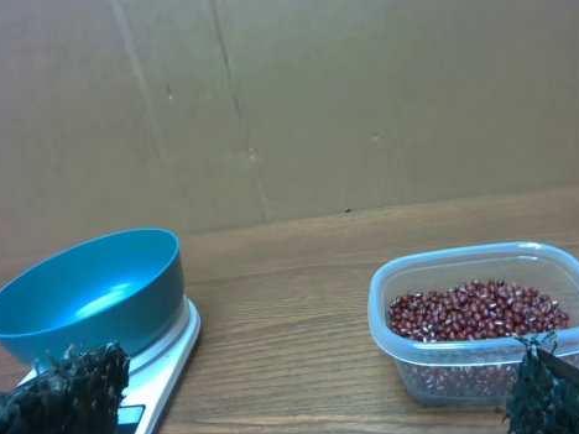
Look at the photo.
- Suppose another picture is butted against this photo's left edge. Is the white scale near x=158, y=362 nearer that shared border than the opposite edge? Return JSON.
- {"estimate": "yes"}
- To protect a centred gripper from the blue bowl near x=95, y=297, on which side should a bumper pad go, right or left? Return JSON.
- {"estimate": "left"}
